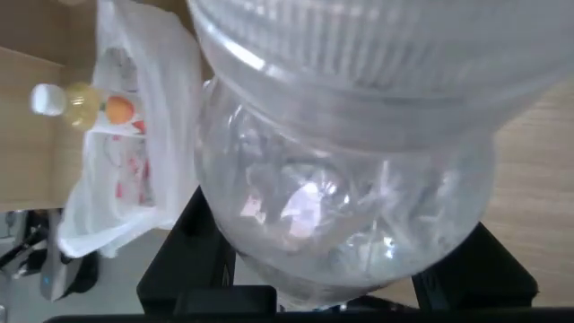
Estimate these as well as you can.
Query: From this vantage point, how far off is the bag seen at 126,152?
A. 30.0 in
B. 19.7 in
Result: B
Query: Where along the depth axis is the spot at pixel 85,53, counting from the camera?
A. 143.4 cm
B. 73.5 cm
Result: B
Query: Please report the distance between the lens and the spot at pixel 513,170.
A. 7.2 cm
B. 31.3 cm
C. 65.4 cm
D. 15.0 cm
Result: B
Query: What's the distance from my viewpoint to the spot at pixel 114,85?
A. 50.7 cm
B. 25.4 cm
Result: A
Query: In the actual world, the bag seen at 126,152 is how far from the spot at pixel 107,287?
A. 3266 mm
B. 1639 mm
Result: B
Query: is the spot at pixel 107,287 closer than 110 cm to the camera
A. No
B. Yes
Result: A
